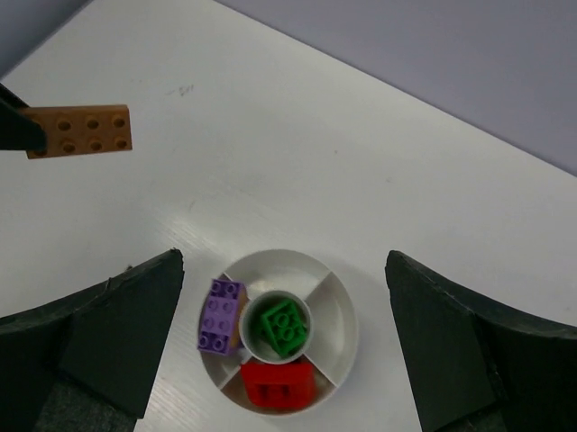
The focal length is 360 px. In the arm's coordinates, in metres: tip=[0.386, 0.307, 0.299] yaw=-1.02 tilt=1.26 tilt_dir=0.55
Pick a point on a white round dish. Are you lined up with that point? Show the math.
White round dish: at (347, 297)
Where the gripper would land if lowered straight down: (291, 313)
Error right in the image ≈ 0.054 m
Error up in the image ≈ 0.014 m
Image right, in the arm's axes = (cos(yaw), sin(yaw)) = (cos(-1.02), sin(-1.02)) = (0.523, -0.852)
Image up, in the arm's axes = (-sin(yaw), cos(yaw)) = (0.852, 0.523)
Move = error right · image right + error up · image up = 0.054 · (0.523, -0.852) + 0.014 · (0.852, 0.523) = (0.040, -0.039) m
Goal = tip + move = (0.386, 0.307) + (0.040, -0.039) = (0.426, 0.268) m
Distance to move = √(0.040² + (-0.039)²) = 0.056 m
Lined up (within 0.02 m)? 0.056 ≥ 0.02, so no
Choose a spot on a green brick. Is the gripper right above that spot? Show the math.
Green brick: at (281, 324)
Where the gripper would land if lowered straight down: (291, 313)
Error right in the image ≈ -0.009 m
Error up in the image ≈ -0.011 m
Image right, in the arm's axes = (cos(yaw), sin(yaw)) = (cos(-1.02), sin(-1.02)) = (0.523, -0.852)
Image up, in the arm's axes = (-sin(yaw), cos(yaw)) = (0.852, 0.523)
Move = error right · image right + error up · image up = -0.009 · (0.523, -0.852) + (-0.011) · (0.852, 0.523) = (-0.014, 0.002) m
Goal = tip + move = (0.386, 0.307) + (-0.014, 0.002) = (0.372, 0.309) m
Distance to move = √((-0.014)² + 0.002²) = 0.014 m
Lined up (within 0.02 m)? 0.014 < 0.02, so yes
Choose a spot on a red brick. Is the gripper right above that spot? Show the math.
Red brick: at (278, 382)
Where the gripper would land if lowered straight down: (291, 313)
Error right in the image ≈ -0.010 m
Error up in the image ≈ -0.060 m
Image right, in the arm's axes = (cos(yaw), sin(yaw)) = (cos(-1.02), sin(-1.02)) = (0.523, -0.852)
Image up, in the arm's axes = (-sin(yaw), cos(yaw)) = (0.852, 0.523)
Move = error right · image right + error up · image up = -0.010 · (0.523, -0.852) + (-0.060) · (0.852, 0.523) = (-0.056, -0.023) m
Goal = tip + move = (0.386, 0.307) + (-0.056, -0.023) = (0.330, 0.284) m
Distance to move = √((-0.056)² + (-0.023)²) = 0.061 m
Lined up (within 0.02 m)? 0.061 ≥ 0.02, so no
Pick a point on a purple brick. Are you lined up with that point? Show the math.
Purple brick: at (220, 315)
Where the gripper would land if lowered straight down: (291, 313)
Error right in the image ≈ -0.063 m
Error up in the image ≈ -0.005 m
Image right, in the arm's axes = (cos(yaw), sin(yaw)) = (cos(-1.02), sin(-1.02)) = (0.523, -0.852)
Image up, in the arm's axes = (-sin(yaw), cos(yaw)) = (0.852, 0.523)
Move = error right · image right + error up · image up = -0.063 · (0.523, -0.852) + (-0.005) · (0.852, 0.523) = (-0.037, 0.051) m
Goal = tip + move = (0.386, 0.307) + (-0.037, 0.051) = (0.349, 0.358) m
Distance to move = √((-0.037)² + 0.051²) = 0.063 m
Lined up (within 0.02 m)? 0.063 ≥ 0.02, so no
